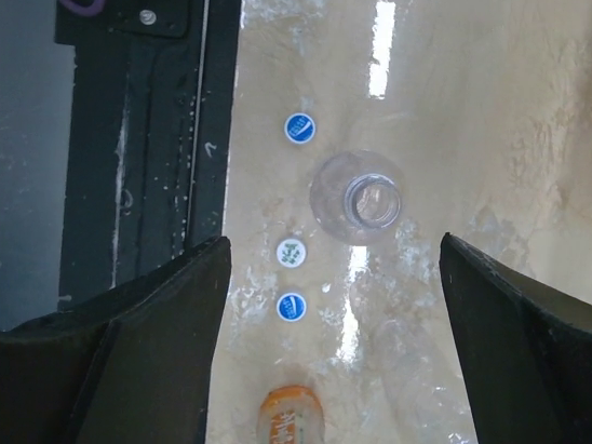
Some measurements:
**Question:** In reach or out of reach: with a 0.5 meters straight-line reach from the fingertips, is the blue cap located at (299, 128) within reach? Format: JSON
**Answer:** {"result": true}

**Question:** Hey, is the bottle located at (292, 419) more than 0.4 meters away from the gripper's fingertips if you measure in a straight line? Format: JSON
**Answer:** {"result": false}

